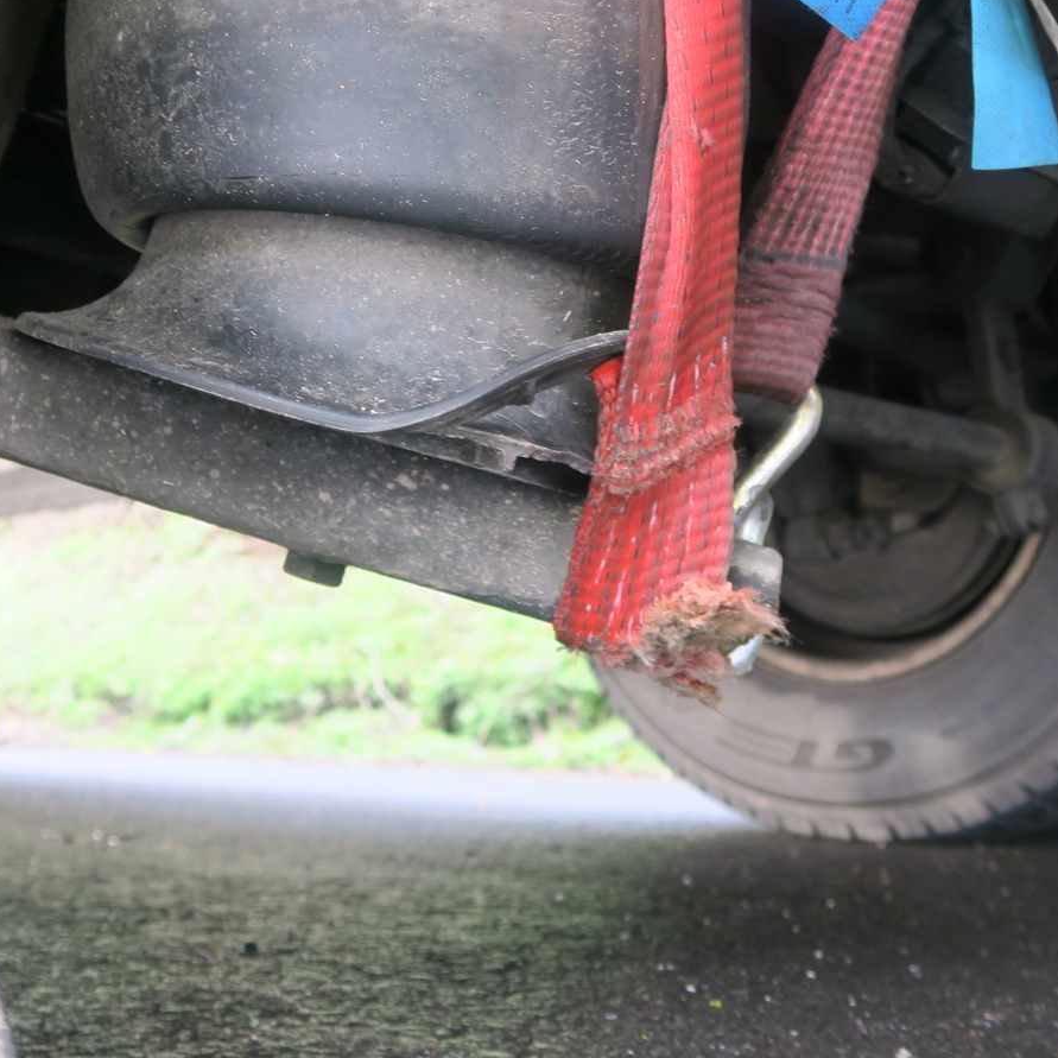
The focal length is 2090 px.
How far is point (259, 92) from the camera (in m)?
0.793
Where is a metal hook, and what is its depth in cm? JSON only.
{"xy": [762, 496], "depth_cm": 82.0}
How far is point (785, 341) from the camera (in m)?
0.832
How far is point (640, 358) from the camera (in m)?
0.770
